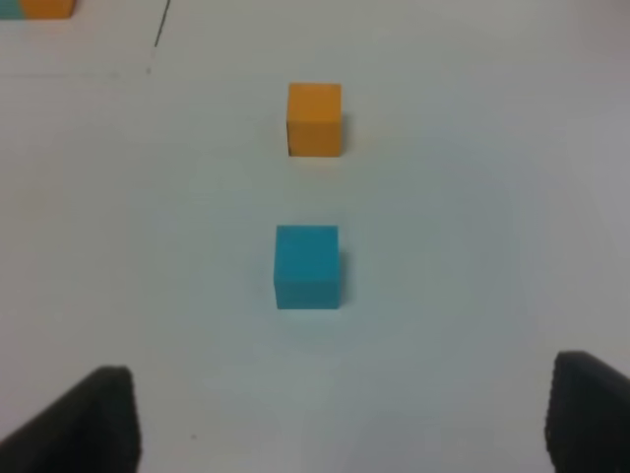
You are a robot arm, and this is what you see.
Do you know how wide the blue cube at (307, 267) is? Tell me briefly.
Approximately 0.041 metres.
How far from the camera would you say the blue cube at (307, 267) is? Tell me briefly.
0.375 metres from the camera.
